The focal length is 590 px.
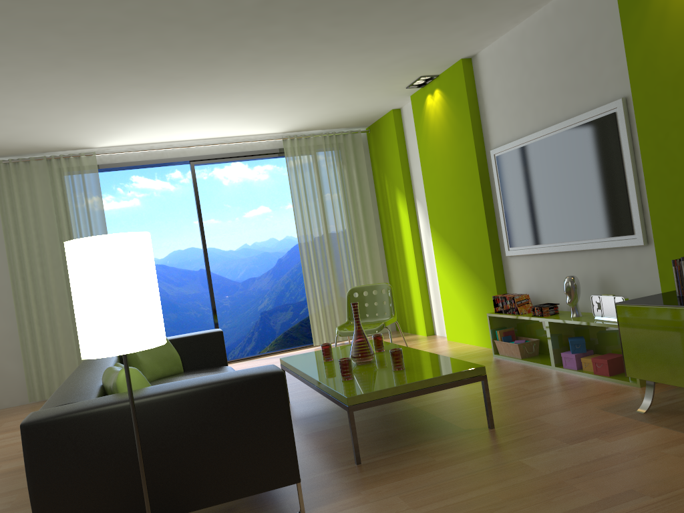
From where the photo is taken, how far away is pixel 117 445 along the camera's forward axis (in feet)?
7.43

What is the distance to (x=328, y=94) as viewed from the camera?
5775 millimetres

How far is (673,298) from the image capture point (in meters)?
3.07

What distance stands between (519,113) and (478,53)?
0.78 metres

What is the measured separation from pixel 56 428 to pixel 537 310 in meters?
3.45

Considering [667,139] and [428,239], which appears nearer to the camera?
[667,139]

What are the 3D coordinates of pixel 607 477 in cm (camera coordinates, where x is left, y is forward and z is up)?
(-109, 243, -90)

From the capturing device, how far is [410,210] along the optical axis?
6801mm

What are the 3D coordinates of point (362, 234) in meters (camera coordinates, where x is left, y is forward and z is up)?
(-0.26, 7.44, 0.28)

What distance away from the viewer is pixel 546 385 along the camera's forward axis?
3.95 metres

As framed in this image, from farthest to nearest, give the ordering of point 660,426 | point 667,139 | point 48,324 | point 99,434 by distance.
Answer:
point 48,324
point 667,139
point 660,426
point 99,434

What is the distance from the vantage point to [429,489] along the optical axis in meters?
2.56

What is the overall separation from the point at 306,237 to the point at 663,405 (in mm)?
4685

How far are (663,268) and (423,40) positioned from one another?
2.45m

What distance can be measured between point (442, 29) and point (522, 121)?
0.97 metres

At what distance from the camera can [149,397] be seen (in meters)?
2.32

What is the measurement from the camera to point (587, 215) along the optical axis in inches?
164

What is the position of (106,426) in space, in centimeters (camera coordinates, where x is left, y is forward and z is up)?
(90, 226, -65)

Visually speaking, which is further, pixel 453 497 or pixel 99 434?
pixel 453 497

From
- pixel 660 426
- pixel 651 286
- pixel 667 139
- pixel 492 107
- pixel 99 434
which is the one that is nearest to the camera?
pixel 99 434

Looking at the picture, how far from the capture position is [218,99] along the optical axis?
540 centimetres

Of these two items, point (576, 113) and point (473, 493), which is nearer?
point (473, 493)

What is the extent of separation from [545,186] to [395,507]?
2.94m
